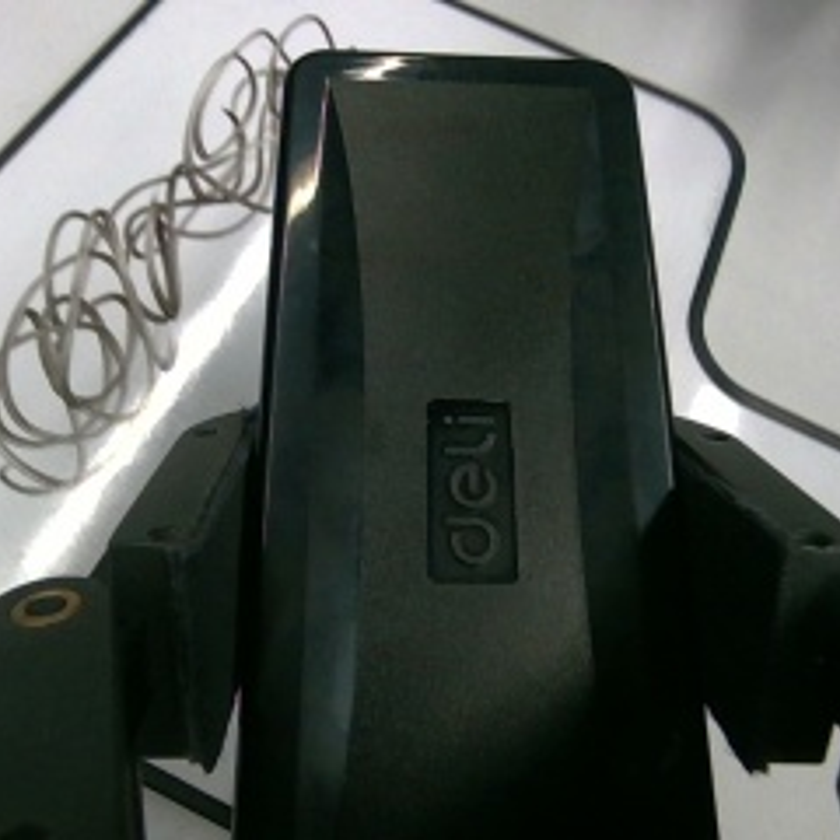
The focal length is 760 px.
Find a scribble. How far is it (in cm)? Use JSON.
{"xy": [106, 323], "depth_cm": 16.1}
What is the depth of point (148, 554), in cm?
6.5
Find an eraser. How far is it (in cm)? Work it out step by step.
Location: (467, 435)
Edge pixels: (264, 446), (667, 443)
Apparent size = √((667 - 264)² + (446 - 443)²) = 403 px
Real size ≈ 4.3 cm
Depth = focal length × real size / apparent size = 760 × 4.3 / 403 = 8.1 cm
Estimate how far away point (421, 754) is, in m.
0.07
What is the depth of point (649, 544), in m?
0.08
